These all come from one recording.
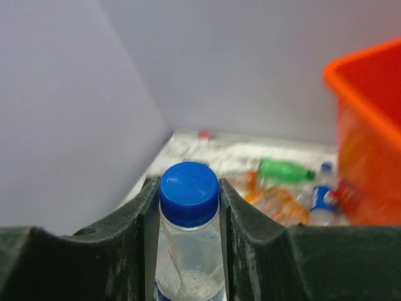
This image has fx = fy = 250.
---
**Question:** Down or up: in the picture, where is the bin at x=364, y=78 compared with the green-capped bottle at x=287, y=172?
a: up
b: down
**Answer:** a: up

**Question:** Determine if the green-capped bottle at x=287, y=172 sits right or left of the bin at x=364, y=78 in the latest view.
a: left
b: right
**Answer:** a: left

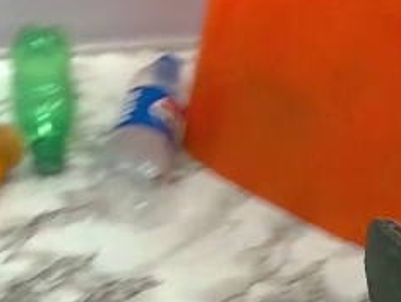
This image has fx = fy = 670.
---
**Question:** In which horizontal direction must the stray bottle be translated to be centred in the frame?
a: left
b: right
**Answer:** b: right

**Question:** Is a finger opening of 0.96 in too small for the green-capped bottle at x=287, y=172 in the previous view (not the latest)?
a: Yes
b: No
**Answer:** a: Yes

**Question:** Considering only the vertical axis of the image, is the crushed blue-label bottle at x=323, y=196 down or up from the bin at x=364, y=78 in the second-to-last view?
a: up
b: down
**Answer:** b: down

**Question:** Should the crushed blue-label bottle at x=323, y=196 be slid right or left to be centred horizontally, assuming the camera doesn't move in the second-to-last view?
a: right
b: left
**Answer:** b: left

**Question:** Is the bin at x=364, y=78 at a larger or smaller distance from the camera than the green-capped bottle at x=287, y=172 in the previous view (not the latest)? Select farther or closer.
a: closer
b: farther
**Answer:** a: closer

